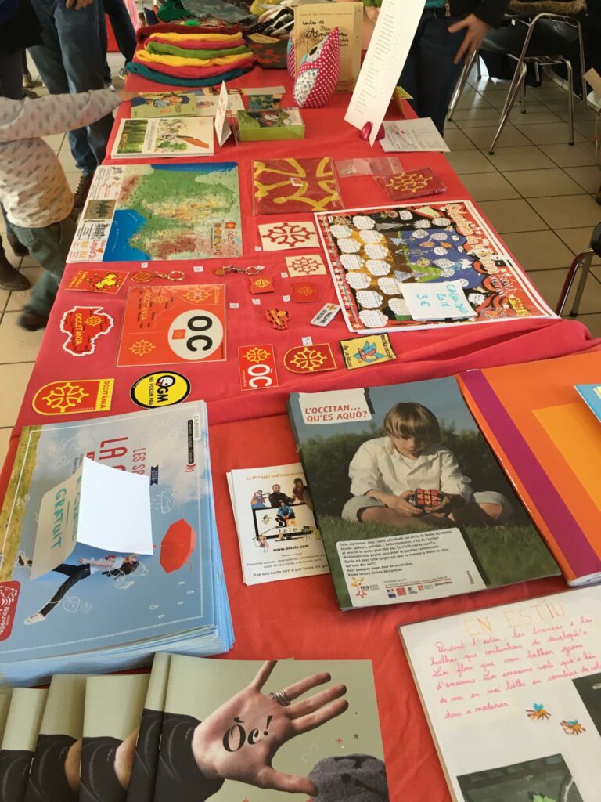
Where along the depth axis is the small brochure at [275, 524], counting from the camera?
~89.3 centimetres
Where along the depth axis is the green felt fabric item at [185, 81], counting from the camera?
~160.3 centimetres
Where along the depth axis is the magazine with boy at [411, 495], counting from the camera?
~89.9 centimetres
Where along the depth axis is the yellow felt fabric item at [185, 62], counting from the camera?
~161.3 centimetres
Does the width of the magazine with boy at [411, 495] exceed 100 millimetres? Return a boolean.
True
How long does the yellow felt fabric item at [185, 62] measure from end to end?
~22.8 centimetres
